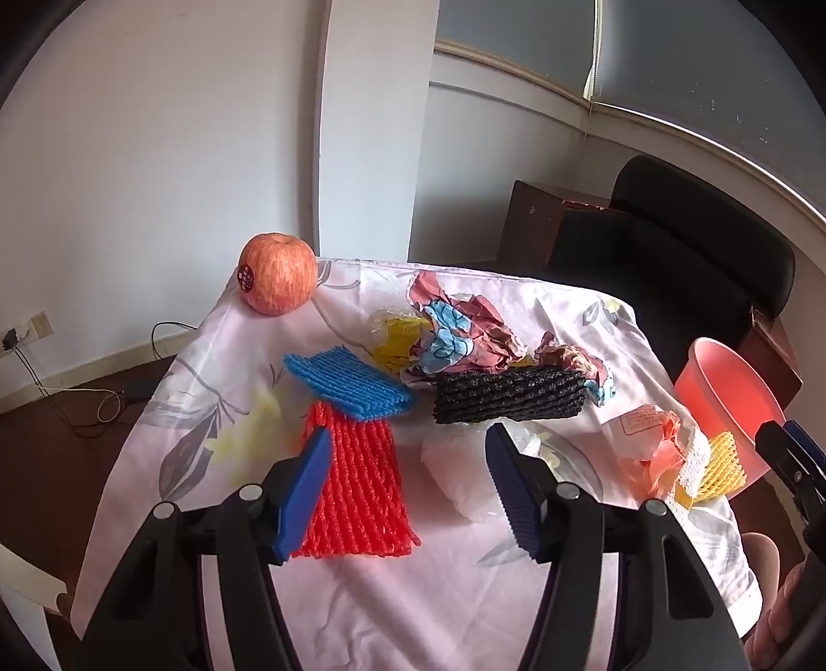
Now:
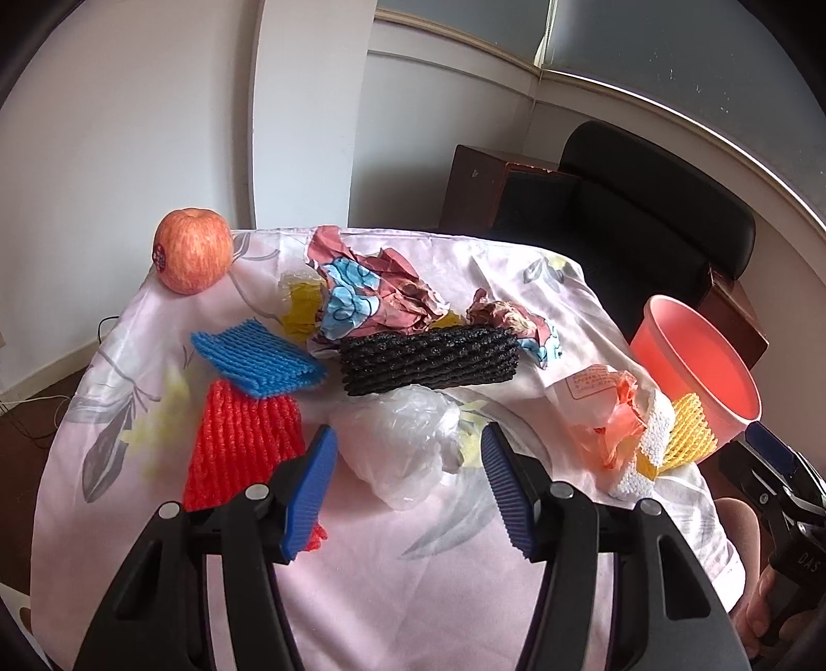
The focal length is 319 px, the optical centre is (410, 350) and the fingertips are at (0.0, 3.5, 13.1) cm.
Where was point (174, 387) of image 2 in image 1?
[264, 403]
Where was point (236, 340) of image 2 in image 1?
[329, 365]
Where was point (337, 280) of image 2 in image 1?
[438, 322]
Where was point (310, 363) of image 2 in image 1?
[405, 393]
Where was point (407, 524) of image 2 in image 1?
[482, 536]
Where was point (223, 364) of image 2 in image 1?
[322, 387]
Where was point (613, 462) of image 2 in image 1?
[654, 492]
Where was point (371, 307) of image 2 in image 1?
[467, 348]
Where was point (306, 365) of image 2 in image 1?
[402, 394]
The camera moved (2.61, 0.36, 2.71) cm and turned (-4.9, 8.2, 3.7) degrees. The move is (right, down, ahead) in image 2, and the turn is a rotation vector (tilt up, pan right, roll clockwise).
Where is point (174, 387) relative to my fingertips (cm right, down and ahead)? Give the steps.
Match in image 1: (264, 403)
Lens distortion: too large to triangulate
Estimated depth ≈ 17.3 cm
Right of the camera ≈ -16.1 cm
Down from the camera ≈ 2.6 cm
From the fingertips = (right, down, depth) − fingertips = (-16.1, 2.6, 17.3) − (0.0, 3.5, 13.1) = (-16.1, -0.9, 4.2) cm
If I closed now, would that point be between the fingertips? no
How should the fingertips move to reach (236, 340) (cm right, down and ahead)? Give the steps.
Match in image 1: (329, 365)
Lens distortion: too large to triangulate
Estimated depth ≈ 19.0 cm
Right of the camera ≈ -11.6 cm
Down from the camera ≈ -0.7 cm
From the fingertips = (right, down, depth) − fingertips = (-11.6, -0.7, 19.0) − (0.0, 3.5, 13.1) = (-11.6, -4.2, 5.9) cm
If I closed now, would that point be between the fingertips? no
